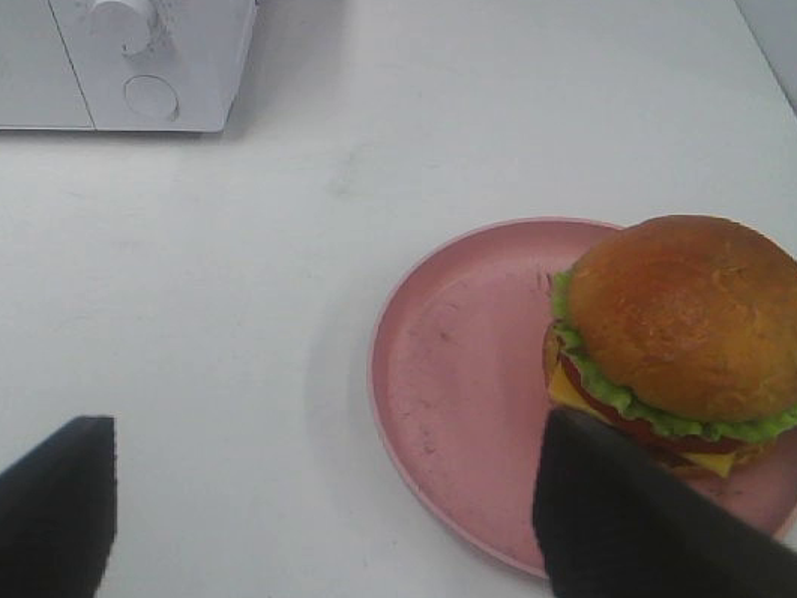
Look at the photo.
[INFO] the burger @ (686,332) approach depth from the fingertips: 16.9 cm
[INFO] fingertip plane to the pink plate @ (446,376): 25.1 cm
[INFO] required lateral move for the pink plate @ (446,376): right
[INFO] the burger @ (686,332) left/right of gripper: right
